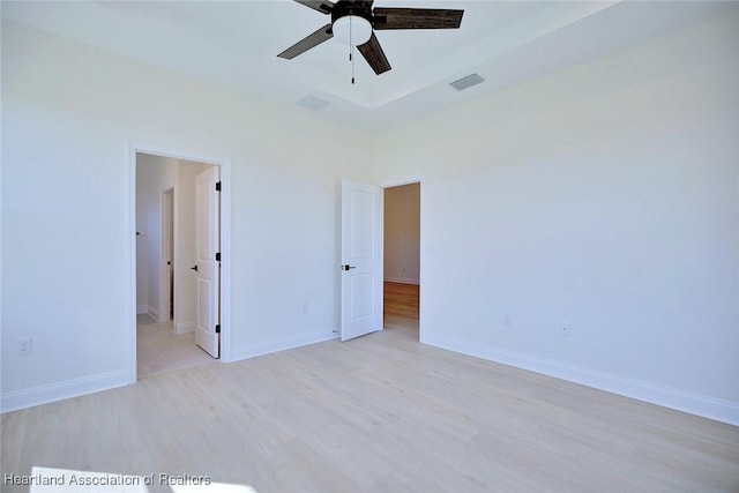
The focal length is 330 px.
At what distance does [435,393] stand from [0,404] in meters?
3.26

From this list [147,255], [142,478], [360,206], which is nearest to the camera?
[142,478]

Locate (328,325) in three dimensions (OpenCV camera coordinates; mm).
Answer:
(-550, 1053, 4480)

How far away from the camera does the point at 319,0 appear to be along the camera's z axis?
1846mm

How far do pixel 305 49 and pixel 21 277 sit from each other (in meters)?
2.70

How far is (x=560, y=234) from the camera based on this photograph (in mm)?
3189

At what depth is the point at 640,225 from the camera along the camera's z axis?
2754mm

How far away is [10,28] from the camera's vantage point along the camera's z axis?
247 cm

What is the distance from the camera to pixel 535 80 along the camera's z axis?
3.32 meters

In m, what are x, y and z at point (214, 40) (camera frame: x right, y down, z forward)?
(-1.34, -1.78, 2.89)

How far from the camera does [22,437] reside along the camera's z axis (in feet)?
6.98

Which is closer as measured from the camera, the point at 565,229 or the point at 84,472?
the point at 84,472

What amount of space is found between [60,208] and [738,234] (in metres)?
5.06

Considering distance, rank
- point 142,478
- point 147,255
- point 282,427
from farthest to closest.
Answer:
point 147,255 > point 282,427 > point 142,478

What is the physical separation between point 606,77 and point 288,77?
2.91 meters

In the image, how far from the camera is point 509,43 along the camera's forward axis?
9.23 ft

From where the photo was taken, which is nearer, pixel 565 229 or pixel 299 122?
pixel 565 229

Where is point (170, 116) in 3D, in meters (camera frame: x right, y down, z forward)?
(-1.90, -1.24, 3.18)

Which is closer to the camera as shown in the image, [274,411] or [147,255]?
[274,411]

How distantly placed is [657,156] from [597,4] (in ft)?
4.11

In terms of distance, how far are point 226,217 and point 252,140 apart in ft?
3.06

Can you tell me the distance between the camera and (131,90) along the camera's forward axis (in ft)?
9.73

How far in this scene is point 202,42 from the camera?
2830 mm
